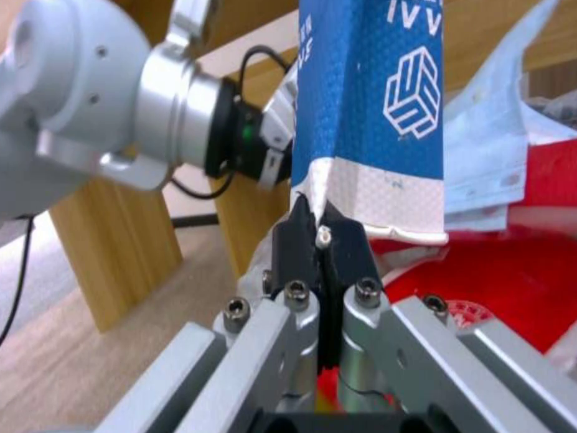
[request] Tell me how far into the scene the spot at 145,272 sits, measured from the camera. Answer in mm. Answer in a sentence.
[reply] From the lens, the spot at 145,272 is about 1142 mm away.
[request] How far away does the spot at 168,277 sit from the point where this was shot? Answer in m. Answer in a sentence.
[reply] From where the picture was taken, the spot at 168,277 is about 1.233 m away.
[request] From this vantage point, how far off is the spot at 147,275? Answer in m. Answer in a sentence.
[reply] The camera is separated from the spot at 147,275 by 1.150 m.
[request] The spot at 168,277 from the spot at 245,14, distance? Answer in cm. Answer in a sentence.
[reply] As the crow flies, the spot at 168,277 to the spot at 245,14 is 83.2 cm.
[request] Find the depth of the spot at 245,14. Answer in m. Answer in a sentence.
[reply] Measured from the camera, the spot at 245,14 is 0.765 m away.
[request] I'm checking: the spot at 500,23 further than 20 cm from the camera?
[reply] Yes
